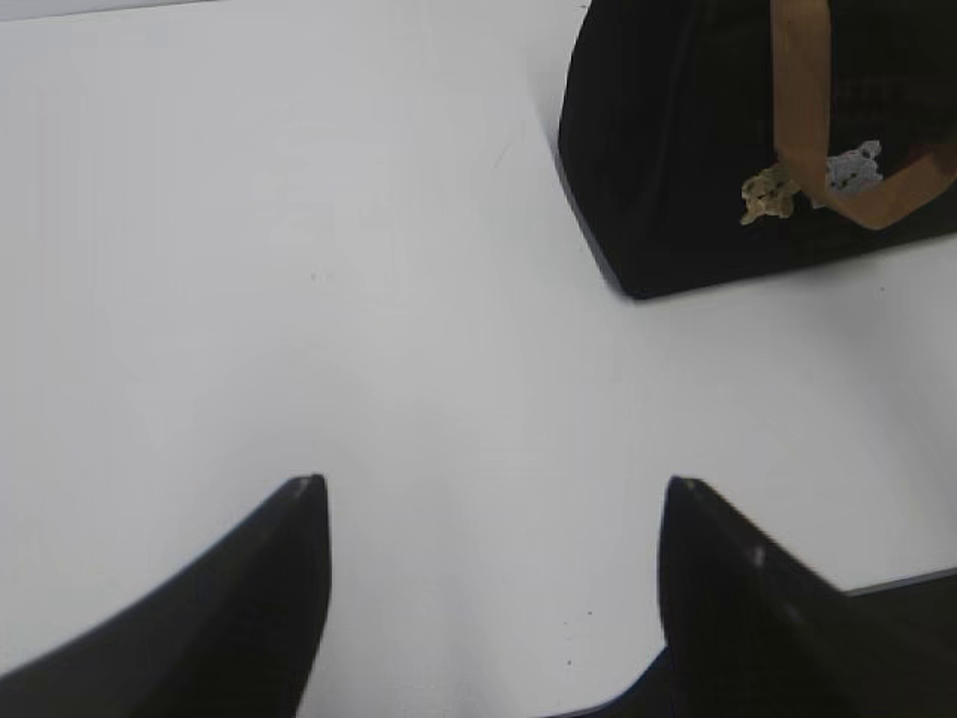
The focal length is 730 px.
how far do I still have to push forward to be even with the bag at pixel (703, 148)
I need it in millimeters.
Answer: 248 mm
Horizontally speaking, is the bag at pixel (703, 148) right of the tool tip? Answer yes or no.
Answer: yes
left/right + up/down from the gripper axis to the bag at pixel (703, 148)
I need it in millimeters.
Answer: 98 mm right / 35 mm up
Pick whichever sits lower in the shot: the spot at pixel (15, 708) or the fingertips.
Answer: the spot at pixel (15, 708)
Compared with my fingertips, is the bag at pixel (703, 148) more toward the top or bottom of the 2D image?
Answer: top
